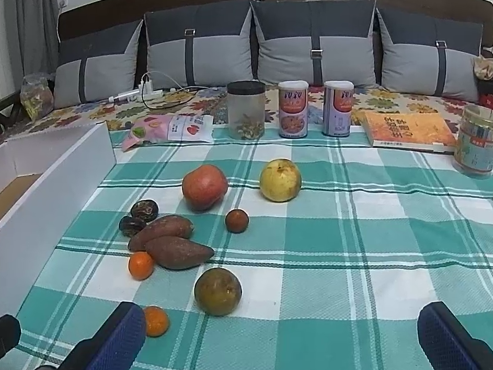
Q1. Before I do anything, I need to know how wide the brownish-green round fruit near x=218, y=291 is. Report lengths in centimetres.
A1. ~4.6 cm.

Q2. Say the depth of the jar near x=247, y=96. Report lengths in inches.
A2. ~25.3 in.

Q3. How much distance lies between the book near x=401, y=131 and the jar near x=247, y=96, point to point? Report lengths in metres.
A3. ~0.344 m.

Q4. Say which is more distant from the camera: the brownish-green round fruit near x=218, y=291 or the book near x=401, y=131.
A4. The book.

